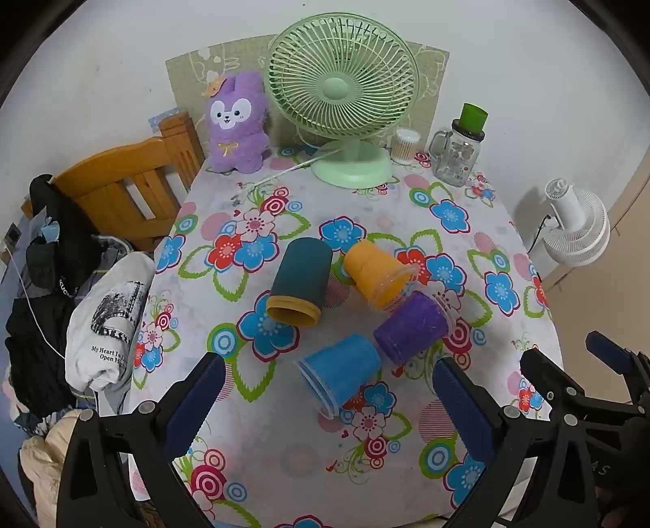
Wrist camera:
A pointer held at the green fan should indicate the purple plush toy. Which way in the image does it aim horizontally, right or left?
left
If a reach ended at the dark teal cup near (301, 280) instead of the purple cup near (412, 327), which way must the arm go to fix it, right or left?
right
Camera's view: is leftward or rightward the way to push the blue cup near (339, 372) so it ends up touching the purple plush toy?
leftward
